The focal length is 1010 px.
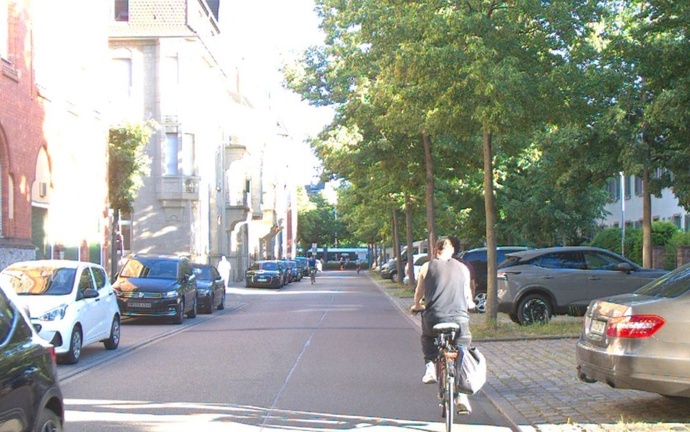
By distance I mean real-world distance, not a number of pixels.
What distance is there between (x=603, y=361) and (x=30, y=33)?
19.3 meters

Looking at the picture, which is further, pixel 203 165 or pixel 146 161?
pixel 203 165

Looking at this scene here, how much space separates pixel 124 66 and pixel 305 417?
43114 mm

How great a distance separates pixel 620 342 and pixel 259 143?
209ft

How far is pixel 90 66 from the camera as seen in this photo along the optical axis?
103 feet

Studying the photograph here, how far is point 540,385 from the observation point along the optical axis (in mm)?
11720

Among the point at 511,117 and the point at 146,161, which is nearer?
the point at 511,117

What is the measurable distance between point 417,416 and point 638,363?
7.13 feet

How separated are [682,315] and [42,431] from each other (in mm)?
5682

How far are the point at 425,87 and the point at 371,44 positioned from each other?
7.56 feet

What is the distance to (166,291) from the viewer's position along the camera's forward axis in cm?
2469

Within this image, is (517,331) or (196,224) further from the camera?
(196,224)

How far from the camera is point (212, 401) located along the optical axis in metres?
10.9

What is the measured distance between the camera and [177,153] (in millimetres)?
50074

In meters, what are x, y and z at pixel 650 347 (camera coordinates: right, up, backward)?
(2.76, -1.12, -8.99)

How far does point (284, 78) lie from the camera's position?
32.9 m

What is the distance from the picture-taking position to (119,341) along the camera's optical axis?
17.9m

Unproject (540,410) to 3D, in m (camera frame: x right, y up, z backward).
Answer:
(1.96, -1.86, -10.04)

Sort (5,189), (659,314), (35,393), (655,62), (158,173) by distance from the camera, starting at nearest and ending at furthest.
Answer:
(35,393), (659,314), (655,62), (5,189), (158,173)

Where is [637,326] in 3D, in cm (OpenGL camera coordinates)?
(261, -94, -892)

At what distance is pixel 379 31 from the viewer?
19039 millimetres

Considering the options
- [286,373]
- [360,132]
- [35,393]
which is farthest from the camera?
[360,132]

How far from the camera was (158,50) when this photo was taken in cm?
5023
